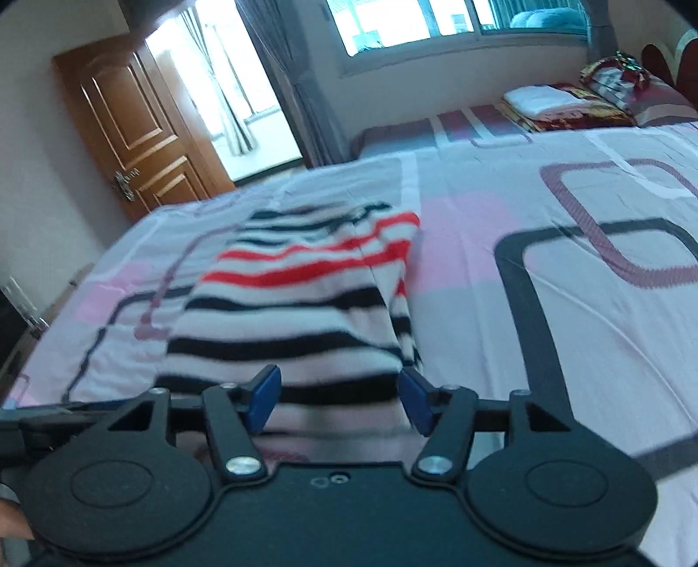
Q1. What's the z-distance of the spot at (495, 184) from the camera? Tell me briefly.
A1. About 1.2 feet.

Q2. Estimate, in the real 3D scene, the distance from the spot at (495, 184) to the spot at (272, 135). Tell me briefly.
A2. Around 11.2 feet.

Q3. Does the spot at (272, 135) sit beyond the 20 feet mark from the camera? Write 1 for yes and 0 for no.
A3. 0

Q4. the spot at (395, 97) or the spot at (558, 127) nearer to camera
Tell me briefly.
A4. The closer one is the spot at (558, 127).

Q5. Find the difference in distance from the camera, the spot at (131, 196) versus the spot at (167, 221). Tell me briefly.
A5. The spot at (131, 196) is farther by 2.7 feet.

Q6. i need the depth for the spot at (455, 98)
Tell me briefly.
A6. That's 5.0 feet.

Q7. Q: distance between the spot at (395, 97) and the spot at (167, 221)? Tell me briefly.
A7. It comes to 5.0 feet.

